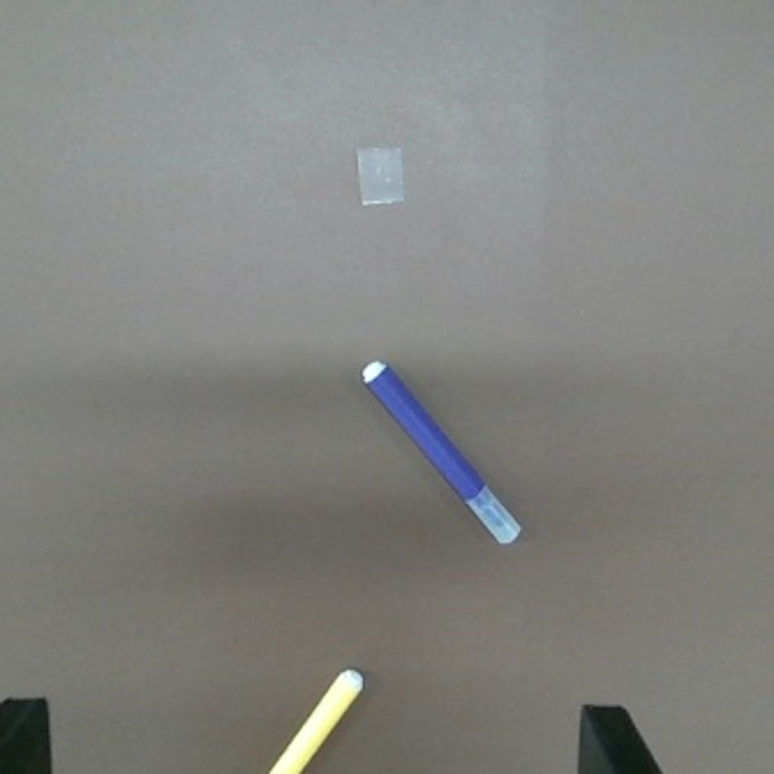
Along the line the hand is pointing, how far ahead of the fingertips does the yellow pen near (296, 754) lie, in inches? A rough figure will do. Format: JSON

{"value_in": 15}

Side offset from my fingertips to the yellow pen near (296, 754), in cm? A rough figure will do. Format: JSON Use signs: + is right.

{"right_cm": -4}

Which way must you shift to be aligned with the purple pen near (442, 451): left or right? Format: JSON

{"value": "right"}

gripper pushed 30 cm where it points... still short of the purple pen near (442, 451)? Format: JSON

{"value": true}

